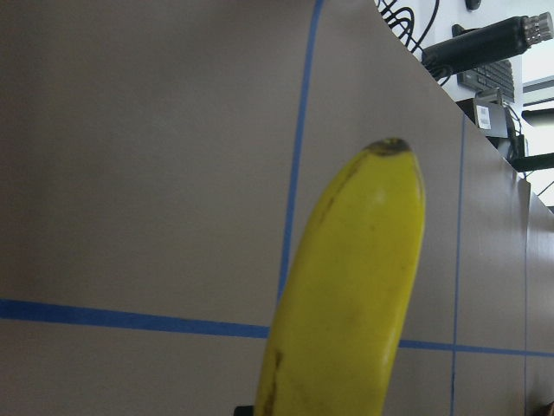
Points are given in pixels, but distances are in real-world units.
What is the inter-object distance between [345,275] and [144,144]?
203 millimetres

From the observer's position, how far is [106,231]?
0.251 meters

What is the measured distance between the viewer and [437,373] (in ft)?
1.886

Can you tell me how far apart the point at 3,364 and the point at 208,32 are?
26.0 cm

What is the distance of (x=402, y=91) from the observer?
0.542 metres

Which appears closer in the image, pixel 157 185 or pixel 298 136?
pixel 157 185

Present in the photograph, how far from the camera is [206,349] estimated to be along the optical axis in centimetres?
29.9

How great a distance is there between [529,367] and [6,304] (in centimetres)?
104.3

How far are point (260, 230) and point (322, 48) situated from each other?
0.209 m

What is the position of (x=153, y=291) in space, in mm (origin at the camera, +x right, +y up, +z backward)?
(-83, -55, -272)

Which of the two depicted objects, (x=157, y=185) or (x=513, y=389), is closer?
(x=157, y=185)

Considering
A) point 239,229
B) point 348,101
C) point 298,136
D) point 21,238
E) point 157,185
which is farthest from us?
point 348,101

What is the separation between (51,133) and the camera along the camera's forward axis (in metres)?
0.232

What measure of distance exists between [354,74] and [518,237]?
0.671 metres

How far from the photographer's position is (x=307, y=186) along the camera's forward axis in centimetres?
39.1

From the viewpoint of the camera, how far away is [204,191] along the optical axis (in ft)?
1.003

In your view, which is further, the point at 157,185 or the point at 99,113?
the point at 157,185

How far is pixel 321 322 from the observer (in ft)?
0.369

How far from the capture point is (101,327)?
24.6 centimetres

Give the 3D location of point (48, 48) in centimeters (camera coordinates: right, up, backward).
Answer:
(-13.3, 9.3, -23.2)

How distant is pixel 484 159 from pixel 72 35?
0.739m

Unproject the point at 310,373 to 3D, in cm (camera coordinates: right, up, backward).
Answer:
(0.9, -4.6, -11.2)

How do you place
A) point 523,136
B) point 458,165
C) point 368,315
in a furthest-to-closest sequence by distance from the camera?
point 523,136
point 458,165
point 368,315
